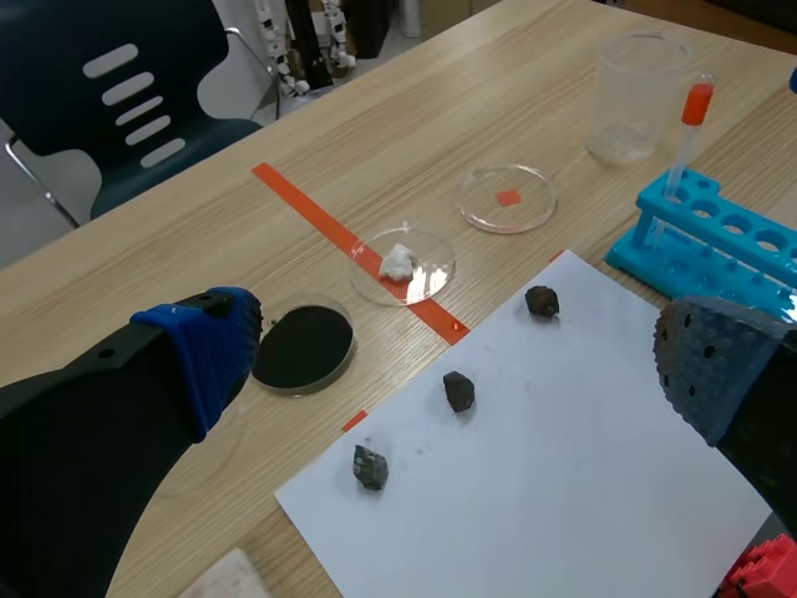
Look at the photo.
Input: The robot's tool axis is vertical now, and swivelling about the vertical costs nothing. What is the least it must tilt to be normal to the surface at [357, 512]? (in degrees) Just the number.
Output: 1
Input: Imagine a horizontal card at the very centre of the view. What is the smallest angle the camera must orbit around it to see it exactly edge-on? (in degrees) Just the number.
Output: 51
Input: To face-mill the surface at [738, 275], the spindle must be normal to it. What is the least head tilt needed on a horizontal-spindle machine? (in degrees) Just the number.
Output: 75
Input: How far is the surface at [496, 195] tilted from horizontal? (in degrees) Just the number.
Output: 1
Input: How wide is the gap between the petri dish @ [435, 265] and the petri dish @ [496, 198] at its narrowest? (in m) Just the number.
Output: 0.032
